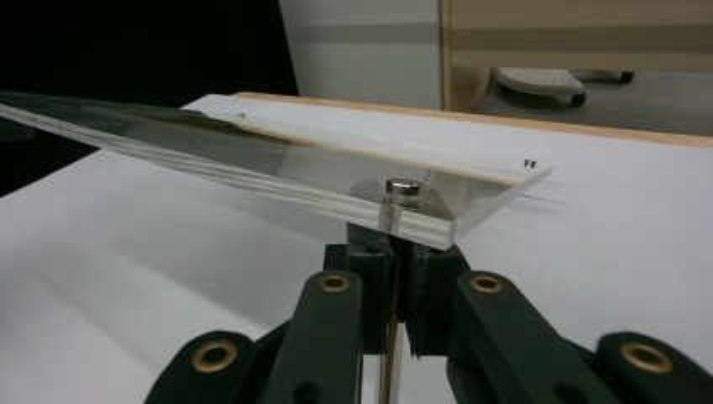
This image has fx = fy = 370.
How far into the scene is pixel (301,31), counting from the camera?
1: 0.764 meters
2: 2.608 meters
3: 1.411 meters
4: 4.819 meters
Answer: 3: 1.411 meters
Camera-wise, pixel (486,152) or pixel (629,268), which is closer?
1: pixel (486,152)
2: pixel (629,268)
Answer: 2: pixel (629,268)
I'd like the distance from the camera to pixel (417,152).
1: 0.167 meters
2: 0.245 meters
3: 0.358 meters
4: 0.523 meters
Answer: 3: 0.358 meters
What's the camera depth reading for pixel (596,322)?
1: 0.647 meters
2: 0.353 meters
3: 0.193 meters
Answer: 3: 0.193 meters
Depth estimate for pixel (426,22), please.
1: 0.832 meters
2: 1.260 meters
Answer: 2: 1.260 meters
the depth at pixel (586,234)?
1: 0.356 meters
2: 0.241 meters
3: 0.163 meters
Answer: 2: 0.241 meters
How far apart are pixel (301,31) and pixel (486,152) in real space, point to point?
1: 1.845 meters
2: 0.614 meters
3: 0.886 meters
4: 1.279 meters
Answer: 4: 1.279 meters
